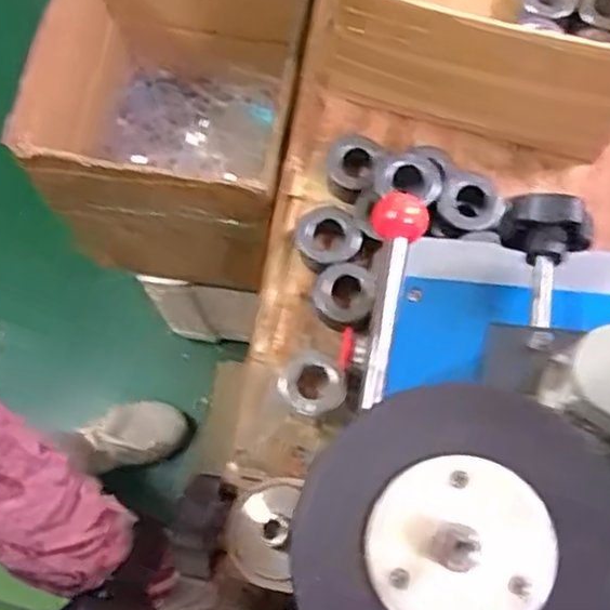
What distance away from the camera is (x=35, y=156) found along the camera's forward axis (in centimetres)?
83.7

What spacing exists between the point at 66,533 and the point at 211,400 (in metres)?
0.843

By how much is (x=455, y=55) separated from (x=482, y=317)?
28.1 cm

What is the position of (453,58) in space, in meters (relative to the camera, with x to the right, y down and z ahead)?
(0.138, -0.227, 0.703)

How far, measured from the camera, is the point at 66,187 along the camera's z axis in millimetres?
876

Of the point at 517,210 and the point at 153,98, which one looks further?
the point at 153,98

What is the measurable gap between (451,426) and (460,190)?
46.8 centimetres

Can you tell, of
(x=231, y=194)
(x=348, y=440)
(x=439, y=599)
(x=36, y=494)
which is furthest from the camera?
(x=231, y=194)

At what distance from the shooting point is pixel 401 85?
0.767 meters

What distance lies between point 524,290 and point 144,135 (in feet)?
2.264

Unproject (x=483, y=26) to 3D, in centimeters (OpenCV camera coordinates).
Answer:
(15.7, -24.2, 66.2)

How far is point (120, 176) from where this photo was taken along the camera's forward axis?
0.833m

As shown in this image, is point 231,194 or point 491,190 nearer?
point 491,190

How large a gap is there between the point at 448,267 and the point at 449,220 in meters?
0.175

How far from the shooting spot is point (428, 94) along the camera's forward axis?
76.2 cm

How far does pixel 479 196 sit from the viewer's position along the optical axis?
2.390 feet

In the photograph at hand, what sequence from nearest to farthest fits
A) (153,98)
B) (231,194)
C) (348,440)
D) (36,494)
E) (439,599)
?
(439,599), (348,440), (36,494), (231,194), (153,98)

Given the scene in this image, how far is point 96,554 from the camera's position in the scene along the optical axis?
1.674 ft

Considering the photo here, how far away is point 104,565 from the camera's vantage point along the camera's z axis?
1.704ft

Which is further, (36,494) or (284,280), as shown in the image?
(284,280)

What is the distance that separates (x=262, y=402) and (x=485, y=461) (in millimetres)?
458

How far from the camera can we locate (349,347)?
2.188 feet

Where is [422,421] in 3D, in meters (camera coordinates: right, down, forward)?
(0.048, 0.048, 0.306)
